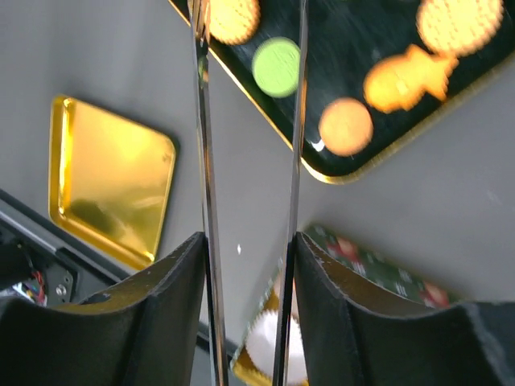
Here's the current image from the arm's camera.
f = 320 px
How must the gold-lined tin at (111, 166) translate in the camera frame (left/right, up/down, forward/back) to arrive where the black tray at (355, 34) is? right by 25.2 cm / up by 9.3 cm / back by 12.9 cm
The gold-lined tin at (111, 166) won't move. To reach it, does the fish-shaped orange cookie go up or down in the image? down
camera fixed. does the fish-shaped orange cookie move left or right to get centred horizontally? left
Tell me whether the fish-shaped orange cookie has to head closer to the camera or farther from the camera to reach the gold-lined tin at (111, 166). farther
